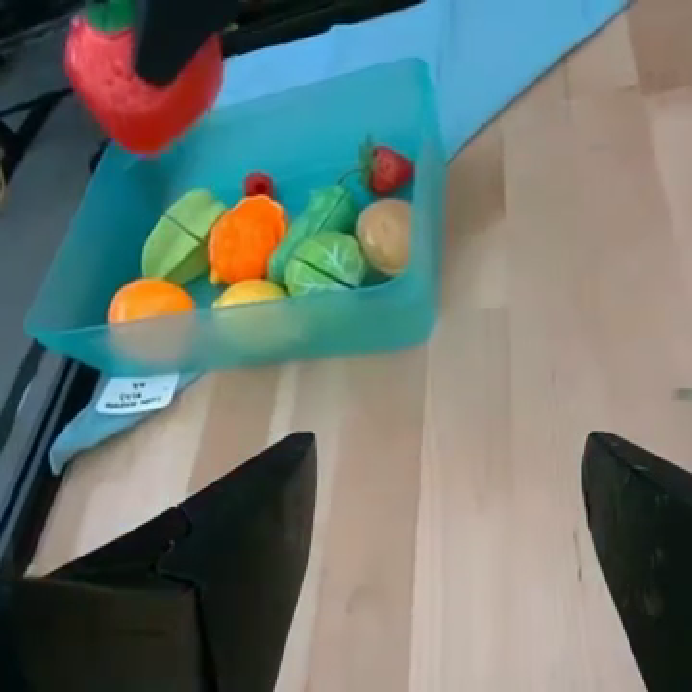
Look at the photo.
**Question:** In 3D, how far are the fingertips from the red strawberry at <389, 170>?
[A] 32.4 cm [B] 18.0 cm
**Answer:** [A] 32.4 cm

